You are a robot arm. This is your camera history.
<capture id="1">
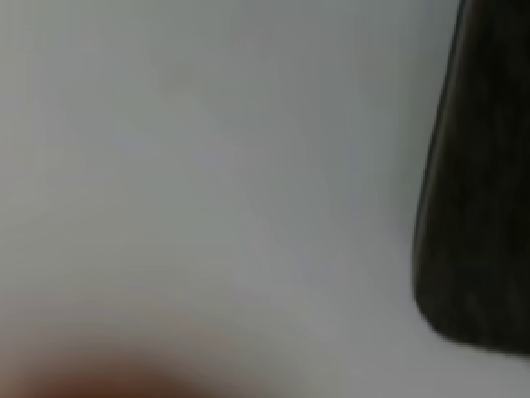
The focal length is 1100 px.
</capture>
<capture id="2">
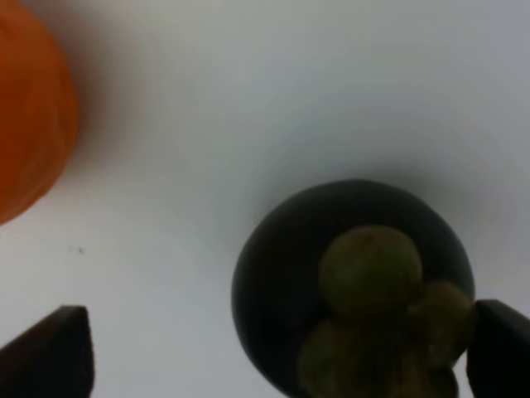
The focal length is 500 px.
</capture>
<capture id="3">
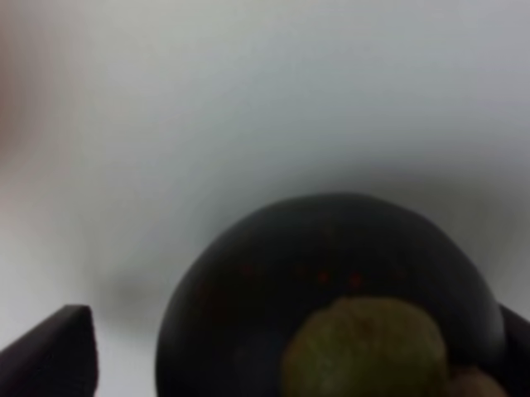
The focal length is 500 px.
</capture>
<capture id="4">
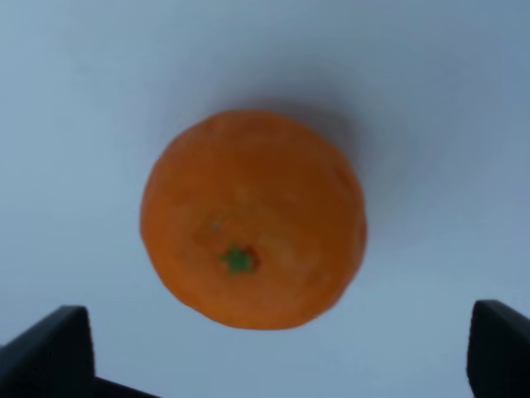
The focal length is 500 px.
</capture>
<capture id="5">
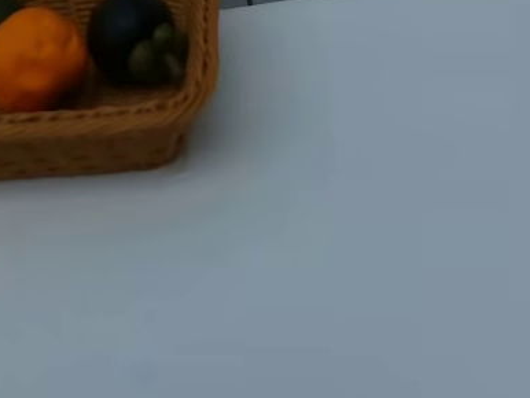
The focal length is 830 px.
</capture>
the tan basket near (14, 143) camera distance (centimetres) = 49.4
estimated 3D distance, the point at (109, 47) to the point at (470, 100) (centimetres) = 24.4
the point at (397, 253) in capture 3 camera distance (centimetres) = 9.3
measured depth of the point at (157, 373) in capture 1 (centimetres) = 22.1
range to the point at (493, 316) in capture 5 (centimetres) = 44.4
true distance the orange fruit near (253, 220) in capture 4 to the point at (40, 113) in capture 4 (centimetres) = 10.5
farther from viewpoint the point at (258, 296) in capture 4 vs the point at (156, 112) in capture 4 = point at (156, 112) in capture 4
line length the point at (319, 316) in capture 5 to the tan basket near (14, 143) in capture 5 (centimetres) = 20.6
